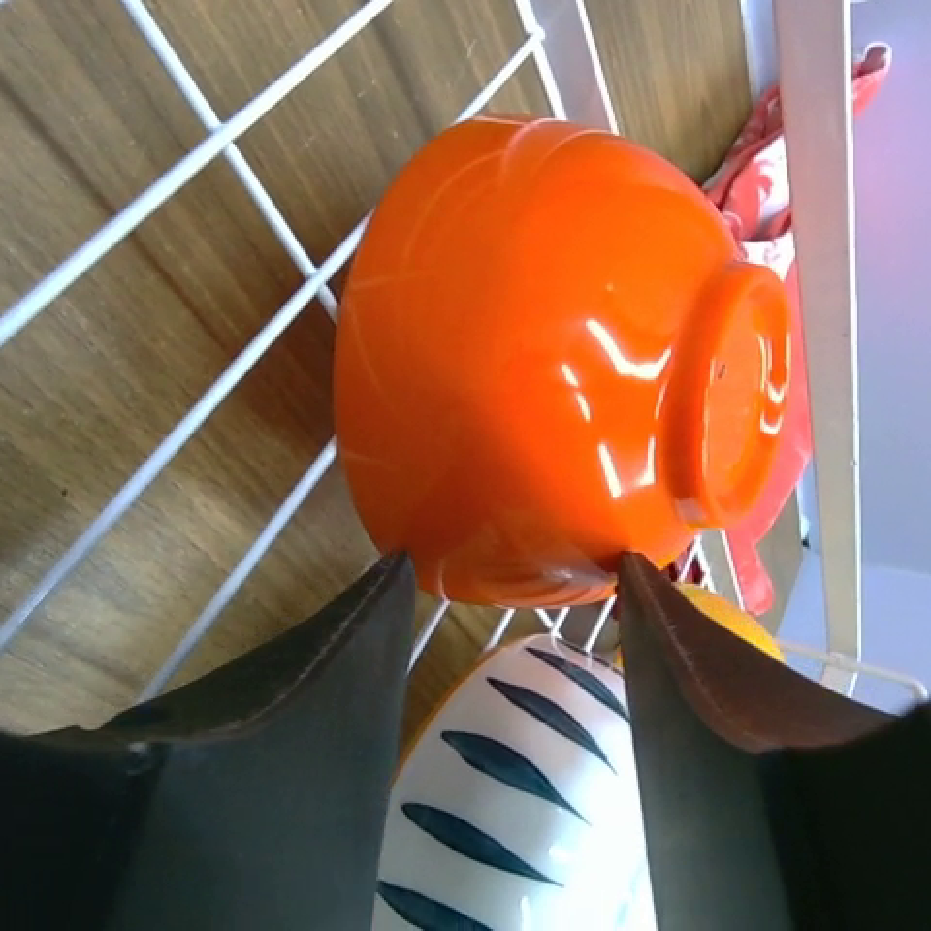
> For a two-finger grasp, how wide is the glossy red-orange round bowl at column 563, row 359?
roughly 9.0 cm
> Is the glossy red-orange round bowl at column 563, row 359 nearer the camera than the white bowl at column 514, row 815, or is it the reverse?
the glossy red-orange round bowl
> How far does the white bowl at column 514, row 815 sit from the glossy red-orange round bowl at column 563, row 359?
roughly 9.7 cm
